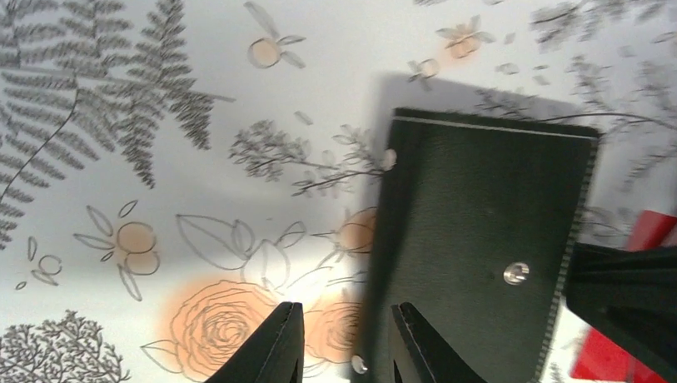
**Depth reading at the spot at column 395, row 284? (in centimetres) Round it. Answer in JSON.**
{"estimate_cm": 12}

**Depth reading at the spot at column 337, row 79? (in centimetres) Round it. Answer in JSON.**
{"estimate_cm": 11}

**Depth reading at the spot at column 629, row 93? (in centimetres) Round it. Answer in JSON.**
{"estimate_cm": 14}

**Depth reading at the spot at column 161, row 315? (in centimetres) Round it. Answer in JSON.**
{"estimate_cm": 12}

**Depth reading at the spot at column 533, row 32? (in centimetres) Round it. Answer in JSON.**
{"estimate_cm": 12}

